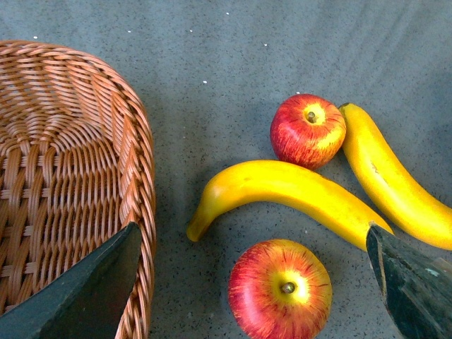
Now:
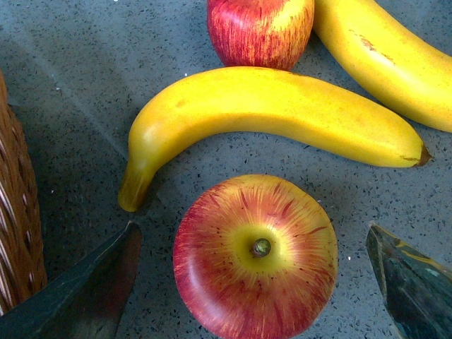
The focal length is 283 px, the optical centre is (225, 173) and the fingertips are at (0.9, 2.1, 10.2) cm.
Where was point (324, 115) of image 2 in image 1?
[337, 210]
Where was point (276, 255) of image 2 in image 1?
[297, 294]
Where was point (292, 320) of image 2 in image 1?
[300, 335]
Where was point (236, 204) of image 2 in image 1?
[279, 258]
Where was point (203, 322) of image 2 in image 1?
[246, 324]
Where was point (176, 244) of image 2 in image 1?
[237, 273]
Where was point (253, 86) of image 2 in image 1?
[296, 179]
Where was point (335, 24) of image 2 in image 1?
[355, 146]
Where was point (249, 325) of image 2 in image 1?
[276, 331]
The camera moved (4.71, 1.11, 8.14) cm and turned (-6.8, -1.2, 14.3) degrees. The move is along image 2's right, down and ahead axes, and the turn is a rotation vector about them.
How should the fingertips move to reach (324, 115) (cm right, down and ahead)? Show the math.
Same point in image 1: (337, 210)
Lens distortion: small
Corrected for the turn = (337, 210) rotated by (6.8, 1.2, -14.3) degrees = (345, 147)
Parallax in y = 147 - 115 = 32 px
Pixels from centre = 147 - 173 = -26 px
Depth = (focal length * move down - pixels from centre * move ahead) / parallax = (283 * 1.11 - (-26) * 8.14) / 32 = (314.13 - (-211.64)) / 32 = 525.77 / 32 = 16.4 cm
Right of the camera = (x - centre x) * depth / focal length = (324 - 225) * 16.4 / 283 = 5.7 cm
Down from the camera = (y - centre y) * depth / focal length = (115 - 173) * 16.4 / 283 = -3.4 cm
From the fingertips = (right, down, depth) - fingertips = (5.7, -3.4, 16.4) - (0.9, 2.1, 10.2) = (4.8, -5.5, 6.2) cm
Between the fingers? no
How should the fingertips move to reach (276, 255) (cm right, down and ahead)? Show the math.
Same point in image 1: (297, 294)
Lens distortion: small
Corrected for the turn = (297, 294) rotated by (6.8, 1.2, -14.3) degrees = (323, 236)
Parallax in x = 323 - 276 = 47 px
Pixels from centre = 323 - 225 = 98 px
Depth = (focal length * move right - pixels from centre * move ahead) / parallax = (283 * 4.71 - 98 * 8.14) / 47 = (1332.93 - 797.72) / 47 = 535.21 / 47 = 11.4 cm
Right of the camera = (x - centre x) * depth / focal length = (276 - 225) * 11.4 / 283 = 2.1 cm
Down from the camera = (y - centre y) * depth / focal length = (255 - 173) * 11.4 / 283 = 3.3 cm
From the fingertips = (right, down, depth) - fingertips = (2.1, 3.3, 11.4) - (0.9, 2.1, 10.2) = (1.2, 1.2, 1.2) cm
Between the fingers? maybe
